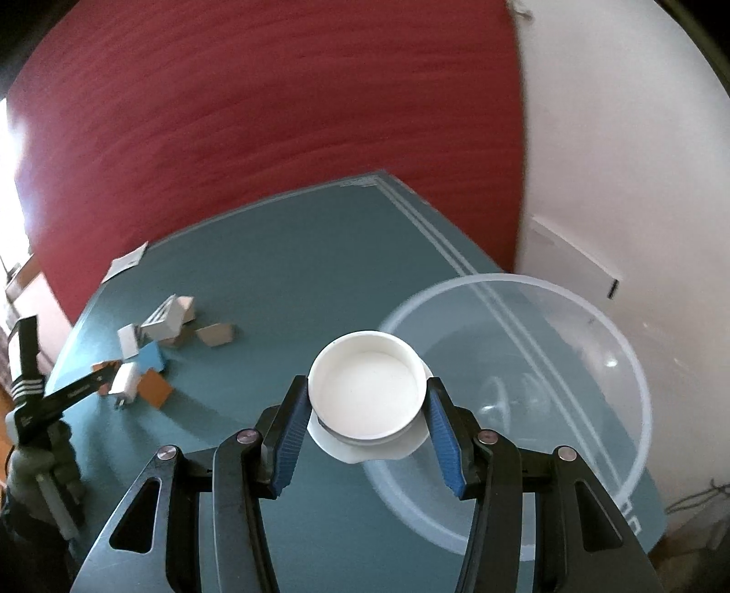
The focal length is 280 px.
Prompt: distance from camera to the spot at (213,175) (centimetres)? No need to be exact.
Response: Maybe 55 cm.

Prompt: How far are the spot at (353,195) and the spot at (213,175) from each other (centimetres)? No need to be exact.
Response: Roughly 35 cm in a straight line.

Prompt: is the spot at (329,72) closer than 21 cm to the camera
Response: no

